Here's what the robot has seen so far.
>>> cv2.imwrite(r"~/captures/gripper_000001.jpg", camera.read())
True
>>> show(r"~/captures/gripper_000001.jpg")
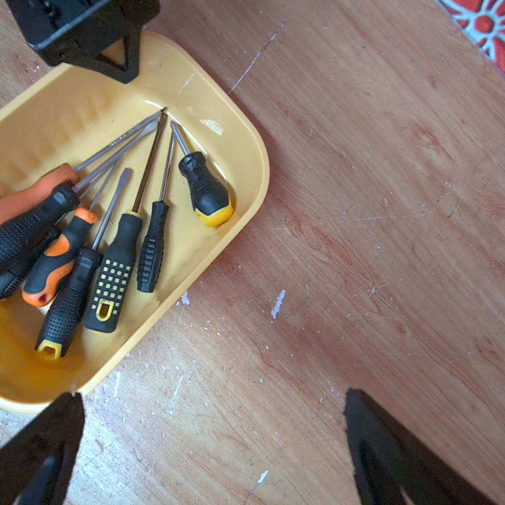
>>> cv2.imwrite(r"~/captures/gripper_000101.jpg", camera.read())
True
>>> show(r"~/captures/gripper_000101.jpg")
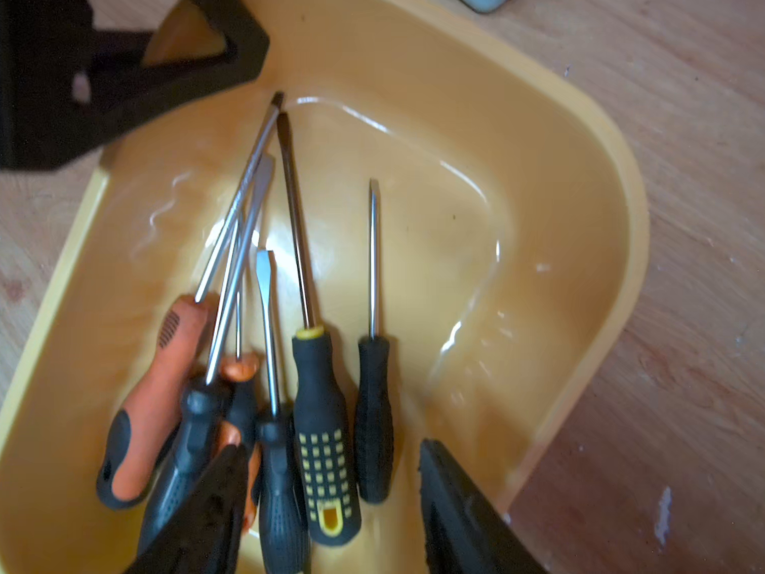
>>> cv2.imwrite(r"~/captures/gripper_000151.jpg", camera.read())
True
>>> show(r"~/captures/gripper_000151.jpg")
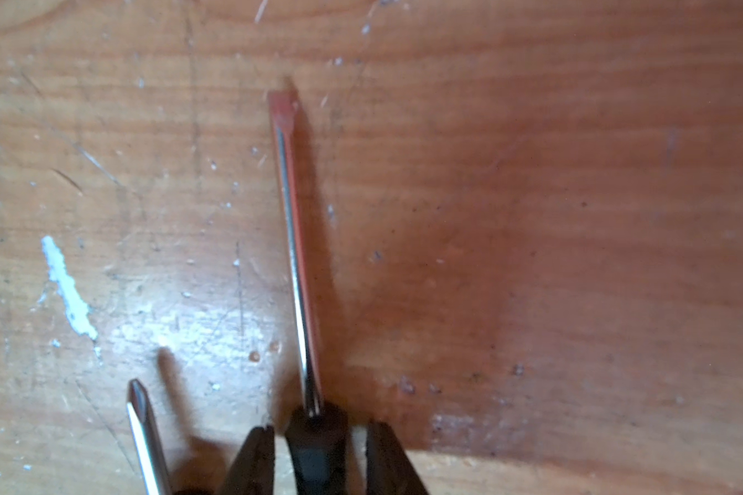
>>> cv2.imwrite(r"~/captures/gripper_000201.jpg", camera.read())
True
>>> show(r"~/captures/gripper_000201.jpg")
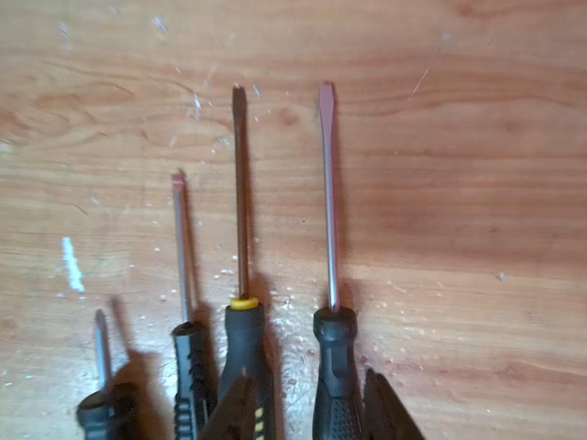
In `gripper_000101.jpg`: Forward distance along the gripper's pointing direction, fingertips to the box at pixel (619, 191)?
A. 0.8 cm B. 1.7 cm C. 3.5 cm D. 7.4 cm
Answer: C
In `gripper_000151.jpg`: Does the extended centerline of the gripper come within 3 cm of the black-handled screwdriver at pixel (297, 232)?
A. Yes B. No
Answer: B
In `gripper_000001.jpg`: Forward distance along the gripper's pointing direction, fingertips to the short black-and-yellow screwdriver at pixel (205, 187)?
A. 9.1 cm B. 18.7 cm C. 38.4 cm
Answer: B
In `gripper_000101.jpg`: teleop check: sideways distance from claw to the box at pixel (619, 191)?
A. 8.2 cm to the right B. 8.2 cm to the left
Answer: A
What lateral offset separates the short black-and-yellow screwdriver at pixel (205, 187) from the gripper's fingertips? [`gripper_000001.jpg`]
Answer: 0.9 cm to the left
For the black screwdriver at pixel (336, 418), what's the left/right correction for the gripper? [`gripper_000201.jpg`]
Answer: 1.1 cm to the right
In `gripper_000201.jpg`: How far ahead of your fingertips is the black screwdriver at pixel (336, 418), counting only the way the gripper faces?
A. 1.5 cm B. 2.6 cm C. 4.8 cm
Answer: B
